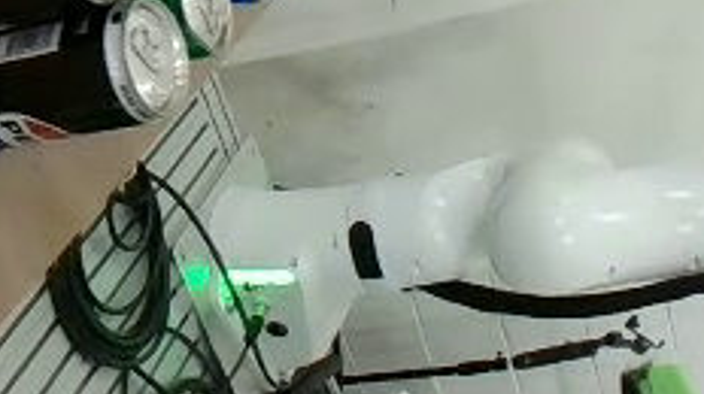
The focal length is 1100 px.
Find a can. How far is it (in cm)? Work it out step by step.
Pixel: (107, 68)
Opposite edges: (30, 27), (57, 136)
Size in pixels = sqrt((57 - 30)^2 + (136 - 27)^2) = 112 px
True size ≈ 4.9 cm
Depth = focal length * true size / size in pixels = 1100 * 4.9 / 112 = 48.1 cm
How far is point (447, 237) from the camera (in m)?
1.008
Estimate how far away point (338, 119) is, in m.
2.280
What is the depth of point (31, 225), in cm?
59.7
